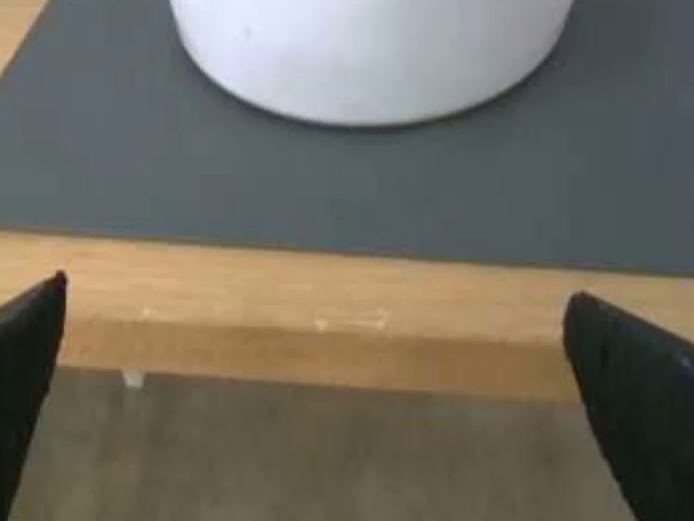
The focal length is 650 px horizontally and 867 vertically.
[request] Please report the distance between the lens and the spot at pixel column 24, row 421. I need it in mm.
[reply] 103
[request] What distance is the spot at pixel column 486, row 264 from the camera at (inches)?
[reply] 9.0
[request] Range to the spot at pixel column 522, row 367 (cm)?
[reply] 21.6
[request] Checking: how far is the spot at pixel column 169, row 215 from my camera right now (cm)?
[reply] 23.9
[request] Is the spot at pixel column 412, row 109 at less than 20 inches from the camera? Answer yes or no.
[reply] Yes.
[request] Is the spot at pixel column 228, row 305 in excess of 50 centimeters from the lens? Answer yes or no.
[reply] No.
